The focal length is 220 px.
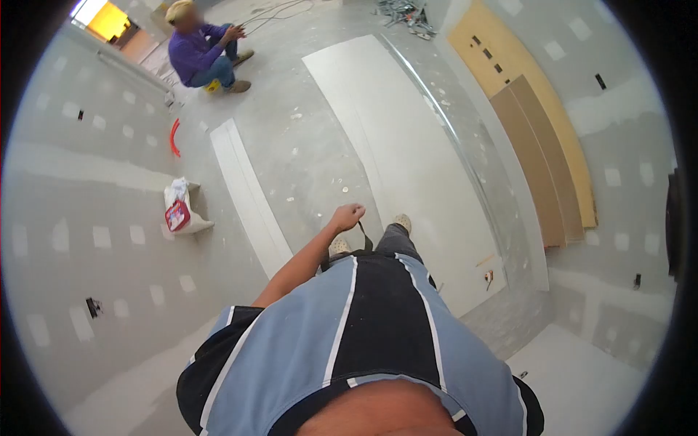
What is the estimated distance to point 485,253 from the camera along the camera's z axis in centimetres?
133.8

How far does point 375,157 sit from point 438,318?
4.144 feet

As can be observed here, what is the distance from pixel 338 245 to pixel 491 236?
1.087m

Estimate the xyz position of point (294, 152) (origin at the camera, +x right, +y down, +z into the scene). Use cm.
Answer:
(-31.1, -47.9, 140.2)

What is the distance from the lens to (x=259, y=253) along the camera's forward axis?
143.7 centimetres

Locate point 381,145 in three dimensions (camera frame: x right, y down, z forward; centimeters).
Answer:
(26.1, -52.3, 138.1)

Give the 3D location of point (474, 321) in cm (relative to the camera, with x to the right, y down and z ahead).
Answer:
(88.2, 63.8, 119.0)

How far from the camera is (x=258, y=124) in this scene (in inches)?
54.98

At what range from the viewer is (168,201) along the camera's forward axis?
3.686 ft

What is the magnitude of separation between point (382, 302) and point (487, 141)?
1601 mm

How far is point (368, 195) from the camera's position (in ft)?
4.632

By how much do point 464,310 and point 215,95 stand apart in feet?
8.185

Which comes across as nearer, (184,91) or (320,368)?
(320,368)

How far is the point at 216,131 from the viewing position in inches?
55.55

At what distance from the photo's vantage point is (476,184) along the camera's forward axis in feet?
4.446

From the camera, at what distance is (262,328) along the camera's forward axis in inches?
8.49

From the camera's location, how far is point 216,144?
1.424 metres

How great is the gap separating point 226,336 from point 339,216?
0.461 m

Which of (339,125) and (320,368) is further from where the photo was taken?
(339,125)

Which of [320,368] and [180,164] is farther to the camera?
[180,164]

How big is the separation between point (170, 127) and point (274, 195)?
116.7 cm
